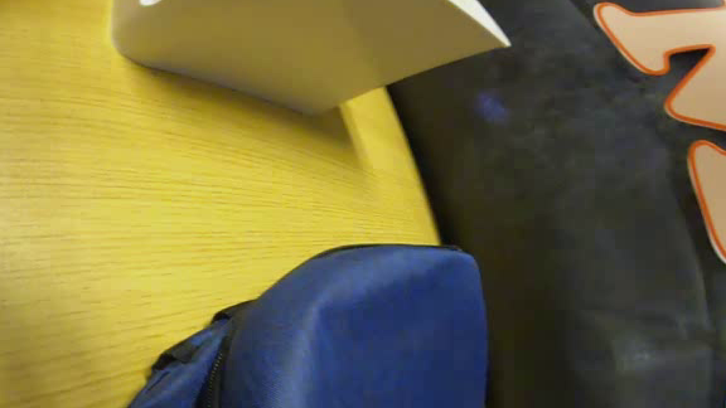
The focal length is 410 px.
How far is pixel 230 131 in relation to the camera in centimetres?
27.2

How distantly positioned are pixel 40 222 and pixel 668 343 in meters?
0.561

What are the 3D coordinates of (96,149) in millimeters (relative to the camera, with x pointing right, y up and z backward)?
(-134, 42, -175)

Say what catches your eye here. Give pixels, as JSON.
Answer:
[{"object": "blue schoolbag", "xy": [345, 375]}]

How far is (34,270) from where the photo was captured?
0.123 meters

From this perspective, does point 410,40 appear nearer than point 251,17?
No

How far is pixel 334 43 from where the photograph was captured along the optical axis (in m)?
0.281

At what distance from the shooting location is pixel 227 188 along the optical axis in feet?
0.804

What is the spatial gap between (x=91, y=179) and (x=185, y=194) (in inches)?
2.31

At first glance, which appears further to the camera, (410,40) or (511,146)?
(511,146)

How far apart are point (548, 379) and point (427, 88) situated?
0.466 meters

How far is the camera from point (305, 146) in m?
0.345

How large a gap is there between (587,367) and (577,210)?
0.211 m

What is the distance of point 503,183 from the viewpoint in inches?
19.32

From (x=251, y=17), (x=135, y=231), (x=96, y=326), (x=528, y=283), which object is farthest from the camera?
(x=528, y=283)

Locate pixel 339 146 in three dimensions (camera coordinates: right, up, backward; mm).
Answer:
(-22, 65, -395)

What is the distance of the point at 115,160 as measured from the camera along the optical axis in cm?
18.3

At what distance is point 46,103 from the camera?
0.515 feet
